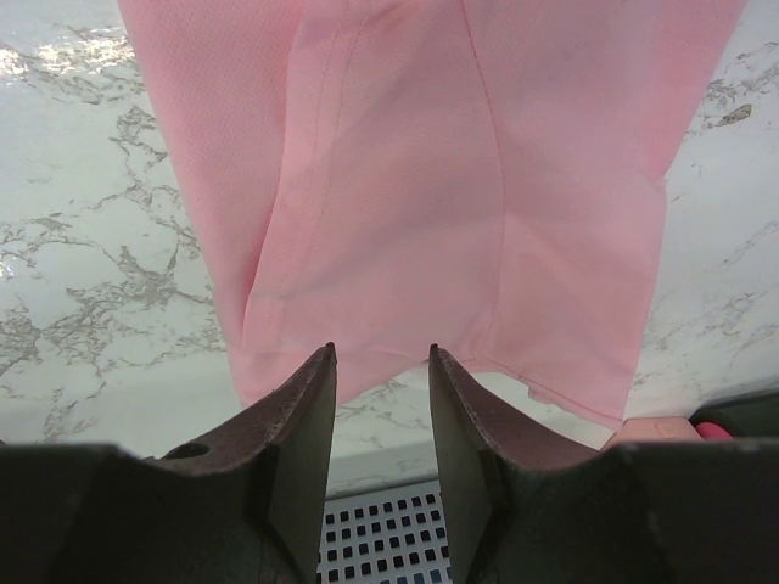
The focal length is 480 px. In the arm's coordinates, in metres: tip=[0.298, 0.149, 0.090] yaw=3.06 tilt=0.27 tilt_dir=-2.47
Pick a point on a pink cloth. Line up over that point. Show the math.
Pink cloth: pixel (409, 175)
Spot straight below the gripper: (347, 232)
Gap right in the image: about 0.027 m
Gap up in the image: about 0.023 m
Image right, in the arm's axes = (cos(yaw), sin(yaw)) = (cos(3.06), sin(3.06)) = (-0.997, 0.082)
Image up, in the arm's axes = (-sin(yaw), cos(yaw)) = (-0.082, -0.997)
Move = gap right * image right + gap up * image up = 0.027 * (-0.997, 0.082) + 0.023 * (-0.082, -0.997) = (-0.029, -0.021) m
Target = tip + move = (0.298, 0.149) + (-0.029, -0.021) = (0.269, 0.128) m
Distance to move = sqrt((-0.029)^2 + (-0.021)^2) = 0.036 m
Lined up already (within 0.02 m)? 0.036 >= 0.02, so no
